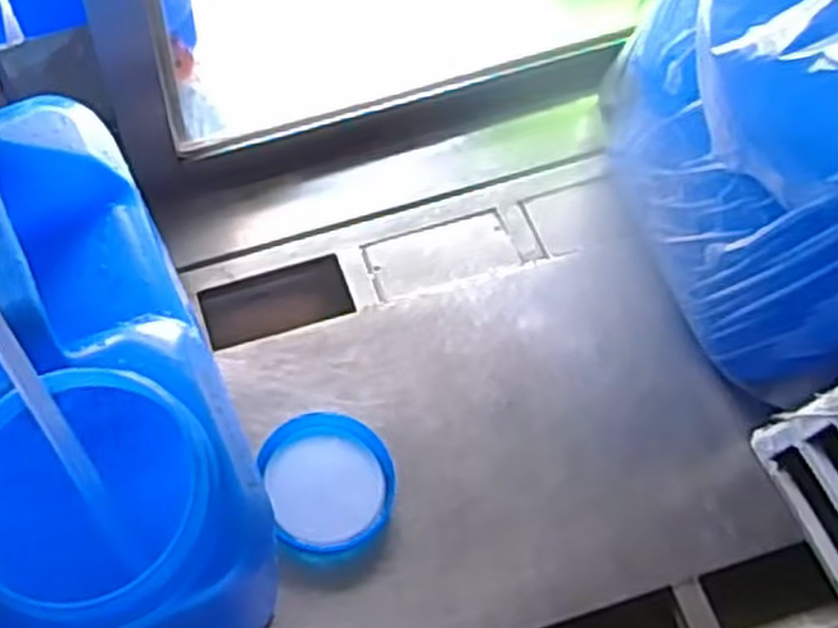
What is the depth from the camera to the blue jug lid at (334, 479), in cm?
87.1
